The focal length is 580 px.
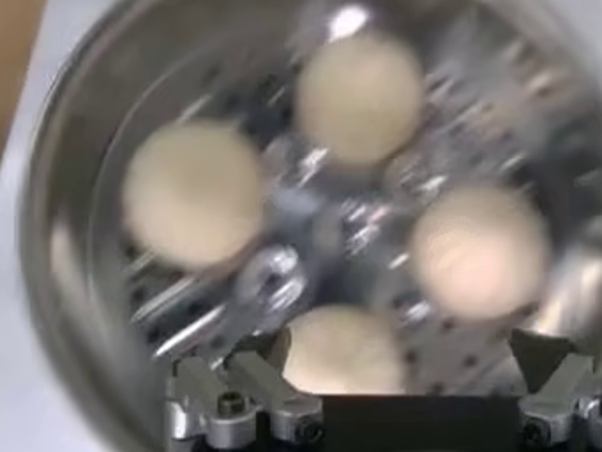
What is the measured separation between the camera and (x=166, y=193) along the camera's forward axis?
29.6cm

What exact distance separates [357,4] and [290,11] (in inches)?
1.60

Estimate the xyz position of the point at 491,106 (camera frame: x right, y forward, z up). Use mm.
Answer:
(119, 347, 74)

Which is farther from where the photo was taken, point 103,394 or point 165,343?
point 165,343

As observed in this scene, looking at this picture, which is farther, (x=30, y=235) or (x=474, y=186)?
(x=474, y=186)

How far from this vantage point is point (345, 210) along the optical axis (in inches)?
13.10

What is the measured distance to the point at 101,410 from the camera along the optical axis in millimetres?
257

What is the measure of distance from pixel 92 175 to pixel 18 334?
0.205 meters

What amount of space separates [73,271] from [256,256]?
0.296 ft

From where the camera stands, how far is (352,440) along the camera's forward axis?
0.475 feet

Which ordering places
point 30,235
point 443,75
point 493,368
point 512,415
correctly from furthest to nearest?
point 443,75 → point 493,368 → point 30,235 → point 512,415

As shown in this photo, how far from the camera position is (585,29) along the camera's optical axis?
0.548 meters

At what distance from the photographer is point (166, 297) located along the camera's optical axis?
32.1 cm

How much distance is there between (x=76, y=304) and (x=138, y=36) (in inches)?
5.30

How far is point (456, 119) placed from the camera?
348mm

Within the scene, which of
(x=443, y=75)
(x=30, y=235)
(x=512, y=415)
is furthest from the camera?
(x=443, y=75)

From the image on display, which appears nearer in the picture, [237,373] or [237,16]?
[237,373]

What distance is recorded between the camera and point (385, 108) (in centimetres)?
31.1

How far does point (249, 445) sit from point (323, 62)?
0.226 metres

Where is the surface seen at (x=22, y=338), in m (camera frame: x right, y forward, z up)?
(-0.204, 0.459, -0.082)

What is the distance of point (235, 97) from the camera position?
35.1 centimetres

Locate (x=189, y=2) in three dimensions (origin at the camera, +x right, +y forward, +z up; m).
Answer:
(-0.058, 0.310, 0.118)

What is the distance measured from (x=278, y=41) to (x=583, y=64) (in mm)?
180
